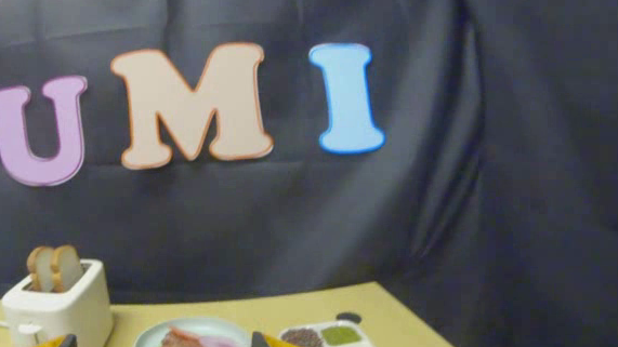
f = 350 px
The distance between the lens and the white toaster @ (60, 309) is 14.0 inches.
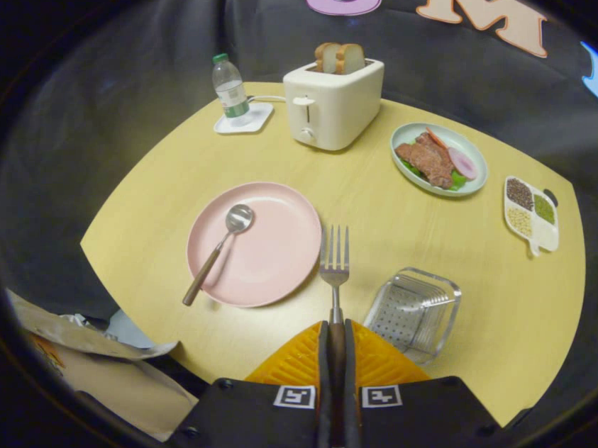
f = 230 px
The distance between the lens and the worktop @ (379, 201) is 14.2 inches.
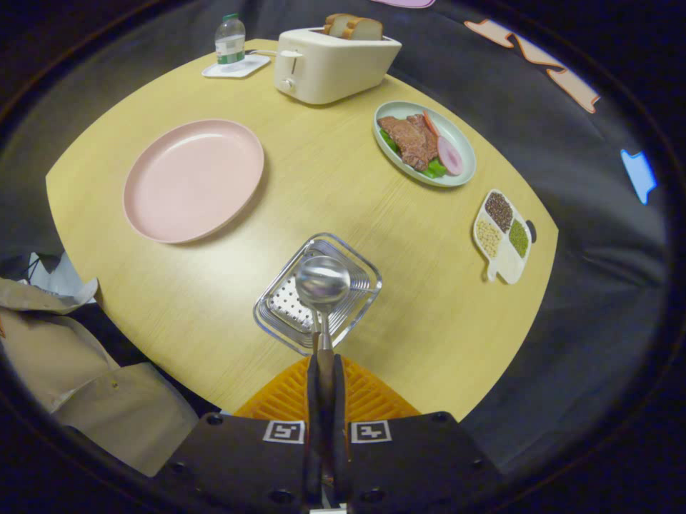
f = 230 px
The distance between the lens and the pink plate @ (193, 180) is 10.5 inches.
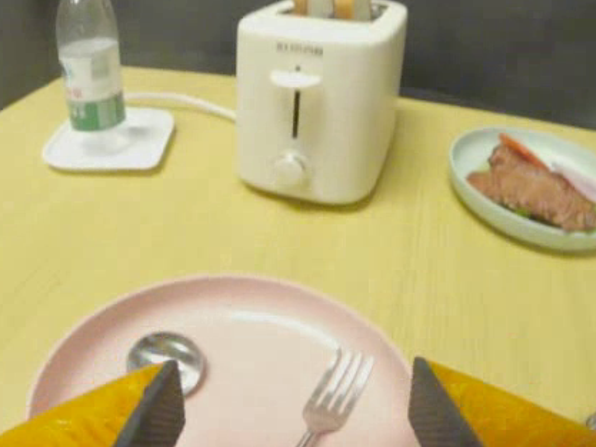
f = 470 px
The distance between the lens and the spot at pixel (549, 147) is 19.0 inches.
